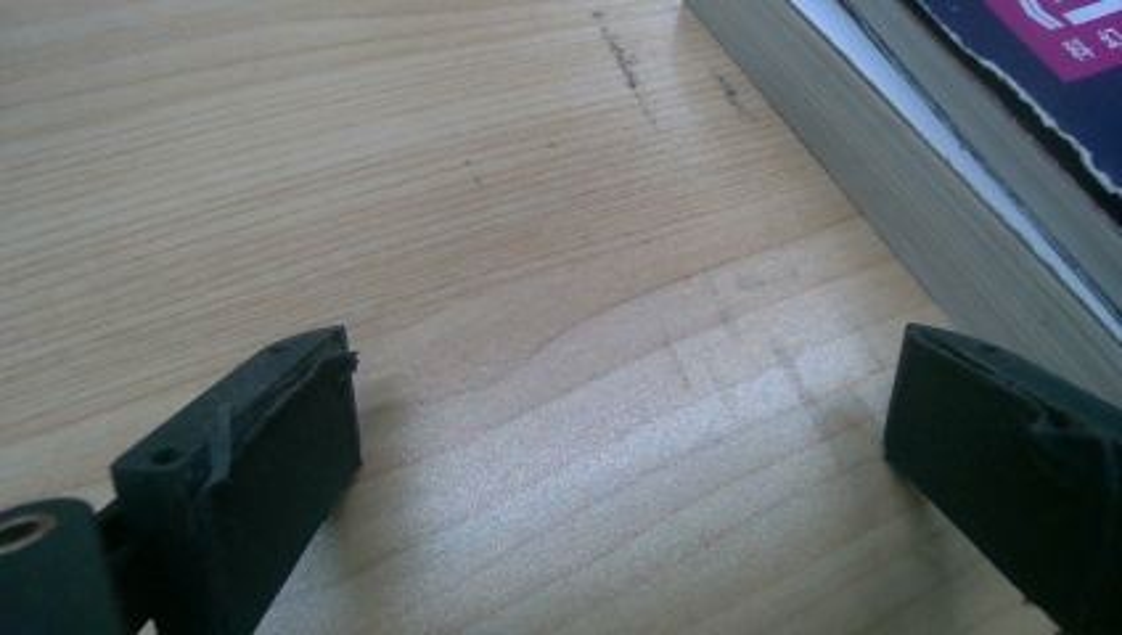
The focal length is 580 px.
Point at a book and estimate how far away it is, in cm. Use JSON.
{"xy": [1006, 284], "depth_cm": 9.6}
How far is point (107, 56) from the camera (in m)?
0.145
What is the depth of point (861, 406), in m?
0.102
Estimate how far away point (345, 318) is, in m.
0.111
